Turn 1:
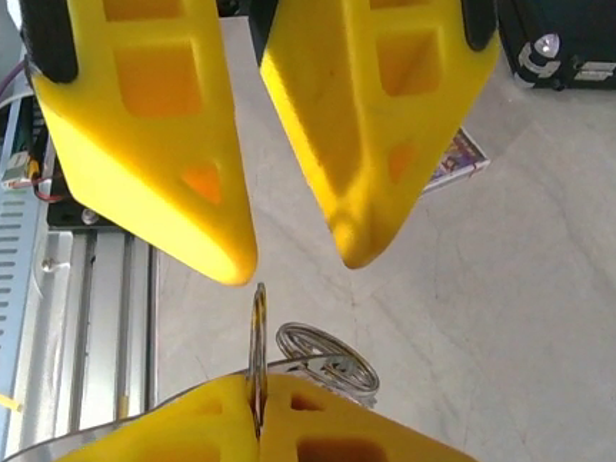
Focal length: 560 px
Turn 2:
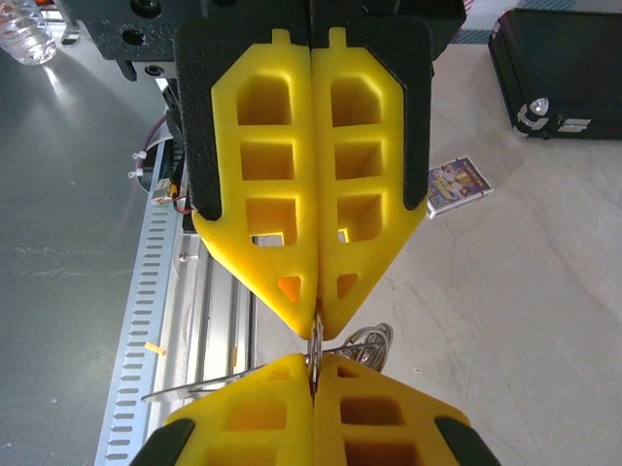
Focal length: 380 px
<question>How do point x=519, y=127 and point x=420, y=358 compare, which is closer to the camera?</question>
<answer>point x=420, y=358</answer>
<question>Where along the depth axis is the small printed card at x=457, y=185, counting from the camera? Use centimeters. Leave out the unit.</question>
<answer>47.1</answer>
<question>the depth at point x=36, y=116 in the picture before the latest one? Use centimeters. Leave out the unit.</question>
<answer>48.9</answer>
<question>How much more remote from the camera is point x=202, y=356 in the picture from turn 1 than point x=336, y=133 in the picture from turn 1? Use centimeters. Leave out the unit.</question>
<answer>30.9</answer>
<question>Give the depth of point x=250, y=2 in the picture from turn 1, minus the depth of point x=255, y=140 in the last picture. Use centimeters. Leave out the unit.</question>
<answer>6.3</answer>
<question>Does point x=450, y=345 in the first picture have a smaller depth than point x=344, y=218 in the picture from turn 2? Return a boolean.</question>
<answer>false</answer>
